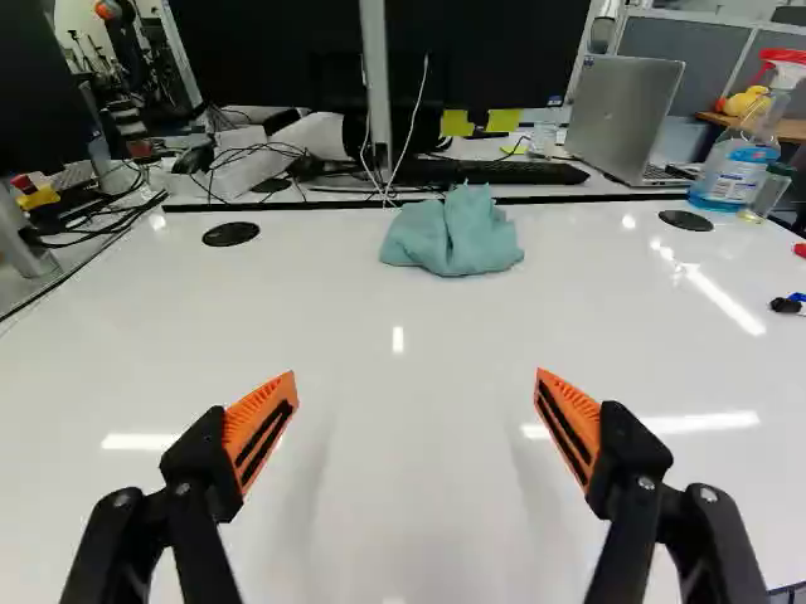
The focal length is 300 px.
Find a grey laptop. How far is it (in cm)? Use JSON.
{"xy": [624, 116], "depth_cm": 64.4}
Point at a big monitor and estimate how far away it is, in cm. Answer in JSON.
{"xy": [505, 49], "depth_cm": 57.1}
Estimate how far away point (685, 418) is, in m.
0.258
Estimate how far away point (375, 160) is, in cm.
62.3
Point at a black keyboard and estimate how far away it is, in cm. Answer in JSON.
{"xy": [505, 173], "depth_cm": 66.1}
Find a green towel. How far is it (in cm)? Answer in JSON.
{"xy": [454, 234], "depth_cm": 45.5}
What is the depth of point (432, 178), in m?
0.654
